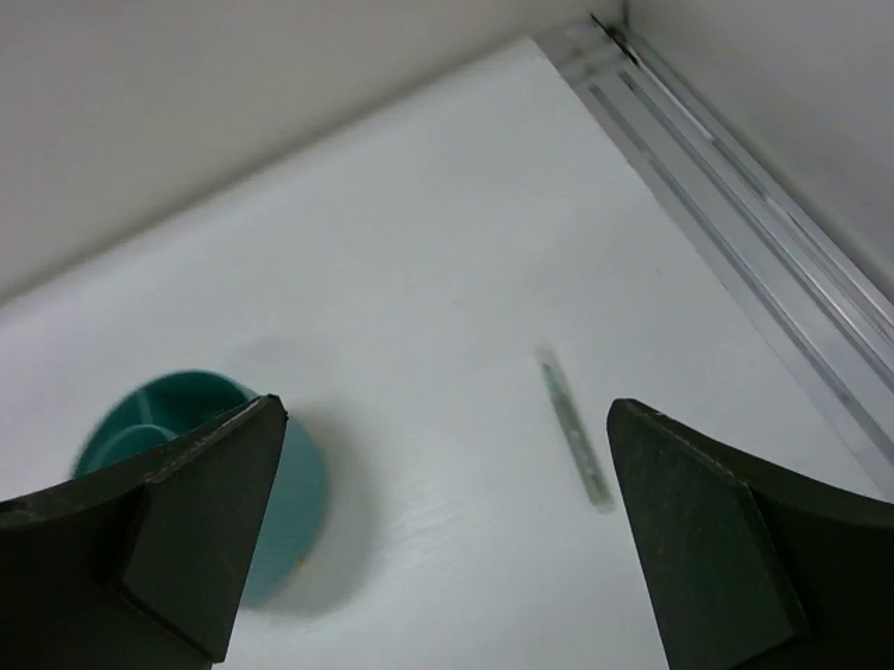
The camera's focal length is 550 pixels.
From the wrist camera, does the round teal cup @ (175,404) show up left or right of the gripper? For the round teal cup @ (175,404), it's left.
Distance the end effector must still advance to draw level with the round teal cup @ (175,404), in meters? 0.128 meters or so.
